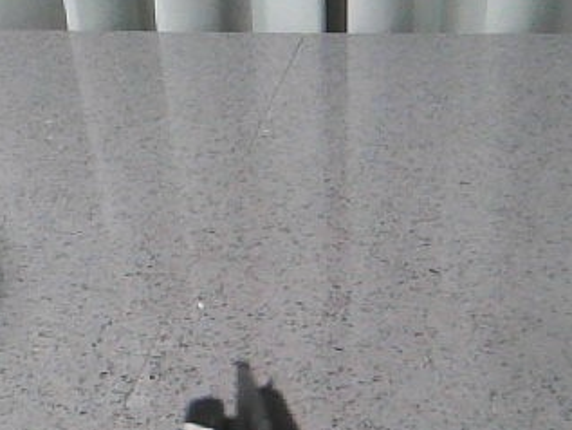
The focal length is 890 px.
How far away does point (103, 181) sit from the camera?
0.550 meters

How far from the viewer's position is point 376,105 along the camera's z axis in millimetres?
634

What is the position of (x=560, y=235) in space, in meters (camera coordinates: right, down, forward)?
(0.143, 0.011, 0.477)

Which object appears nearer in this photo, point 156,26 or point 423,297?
point 423,297

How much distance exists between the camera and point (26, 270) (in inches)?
18.33

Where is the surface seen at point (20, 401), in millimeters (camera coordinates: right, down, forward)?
(-114, 80, 376)

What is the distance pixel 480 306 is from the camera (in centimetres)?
42.6

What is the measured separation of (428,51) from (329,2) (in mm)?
112

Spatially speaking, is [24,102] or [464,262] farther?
[24,102]

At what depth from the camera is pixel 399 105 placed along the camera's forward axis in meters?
0.633

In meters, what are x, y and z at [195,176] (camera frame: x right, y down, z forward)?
(-0.056, -0.024, 0.550)

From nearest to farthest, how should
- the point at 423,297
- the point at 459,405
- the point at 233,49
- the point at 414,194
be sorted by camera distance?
the point at 459,405 → the point at 423,297 → the point at 414,194 → the point at 233,49

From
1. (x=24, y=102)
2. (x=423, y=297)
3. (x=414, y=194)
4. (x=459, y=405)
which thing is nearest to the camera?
(x=459, y=405)

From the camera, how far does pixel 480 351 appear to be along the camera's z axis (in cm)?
39.7

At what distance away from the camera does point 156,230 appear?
1.625ft

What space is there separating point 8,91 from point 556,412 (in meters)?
0.490

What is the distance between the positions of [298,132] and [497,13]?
24.4 centimetres

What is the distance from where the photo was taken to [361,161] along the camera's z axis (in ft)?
1.831

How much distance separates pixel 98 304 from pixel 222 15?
45.0 cm

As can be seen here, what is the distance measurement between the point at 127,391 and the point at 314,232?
15.2 centimetres

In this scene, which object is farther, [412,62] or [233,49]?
[233,49]

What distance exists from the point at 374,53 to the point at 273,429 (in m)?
0.645

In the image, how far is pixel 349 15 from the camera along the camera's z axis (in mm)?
782
